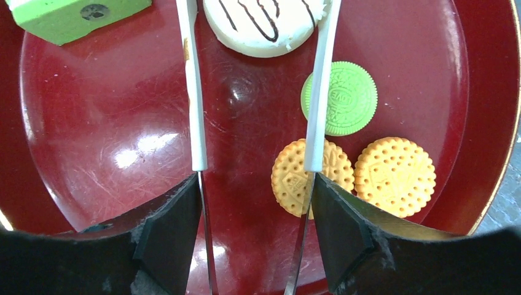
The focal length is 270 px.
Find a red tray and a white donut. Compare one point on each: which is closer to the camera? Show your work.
Red tray: at (93, 154), depth ≈ 16.3 cm
White donut: at (264, 18), depth ≈ 13.6 cm
Depths: 13.6 < 16.3
Answer: white donut
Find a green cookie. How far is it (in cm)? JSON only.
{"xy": [339, 99], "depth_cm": 15.6}
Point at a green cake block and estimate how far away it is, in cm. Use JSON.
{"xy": [67, 12], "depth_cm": 13.9}
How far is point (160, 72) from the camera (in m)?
0.164
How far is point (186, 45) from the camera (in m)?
0.137
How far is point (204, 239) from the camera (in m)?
0.164
